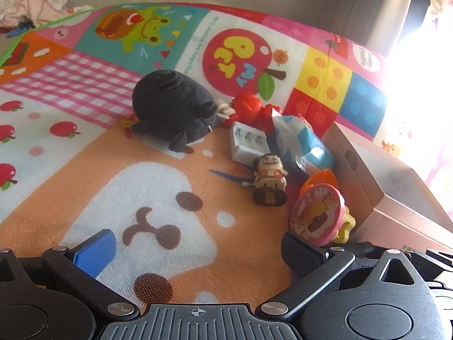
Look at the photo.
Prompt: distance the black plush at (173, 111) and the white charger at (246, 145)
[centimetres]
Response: About 10.6 cm apart.

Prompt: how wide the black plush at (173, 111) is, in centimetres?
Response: 9.0 cm

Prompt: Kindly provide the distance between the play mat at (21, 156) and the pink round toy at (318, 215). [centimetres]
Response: I get 25.2 cm.

